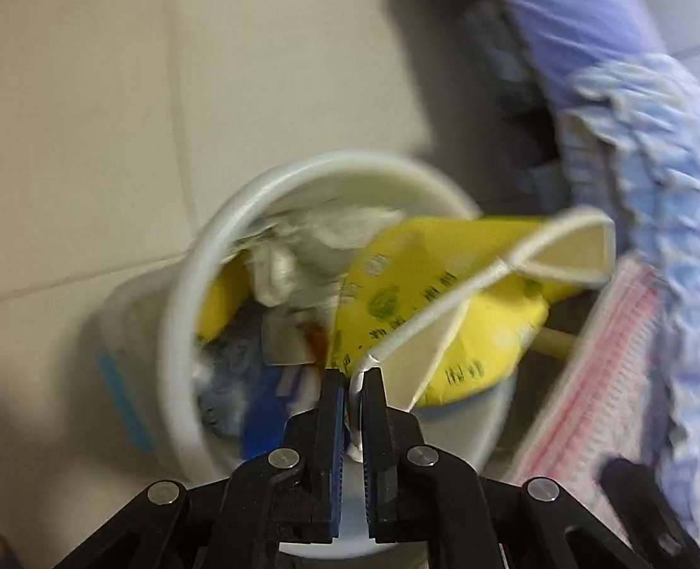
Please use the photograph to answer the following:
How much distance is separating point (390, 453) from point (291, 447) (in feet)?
0.075

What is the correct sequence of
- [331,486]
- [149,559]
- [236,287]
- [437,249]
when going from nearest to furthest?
[149,559] → [331,486] → [437,249] → [236,287]

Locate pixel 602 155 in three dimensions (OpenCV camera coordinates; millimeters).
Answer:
(306, -155, 381)

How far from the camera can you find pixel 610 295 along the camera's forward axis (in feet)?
1.003

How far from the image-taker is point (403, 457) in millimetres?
77

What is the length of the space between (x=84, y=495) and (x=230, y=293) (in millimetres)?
343

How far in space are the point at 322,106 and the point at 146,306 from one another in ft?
1.313

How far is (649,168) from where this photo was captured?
1.088 ft

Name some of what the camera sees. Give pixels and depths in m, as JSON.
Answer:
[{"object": "white trash bin", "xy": [187, 297], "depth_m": 0.116}, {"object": "beige tile floor", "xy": [47, 106], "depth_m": 0.318}, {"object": "torn yellow snack bag", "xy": [447, 309], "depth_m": 0.117}]

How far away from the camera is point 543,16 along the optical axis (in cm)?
43.0

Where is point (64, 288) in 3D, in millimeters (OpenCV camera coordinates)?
(-302, 5, 333)

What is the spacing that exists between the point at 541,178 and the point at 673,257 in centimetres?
50.8

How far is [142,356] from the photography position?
25.4cm

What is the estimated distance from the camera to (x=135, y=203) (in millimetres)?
382

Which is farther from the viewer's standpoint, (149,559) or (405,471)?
(405,471)

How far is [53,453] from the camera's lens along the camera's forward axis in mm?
302

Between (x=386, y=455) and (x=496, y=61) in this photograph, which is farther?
(x=496, y=61)

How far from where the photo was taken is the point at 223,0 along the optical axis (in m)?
0.443
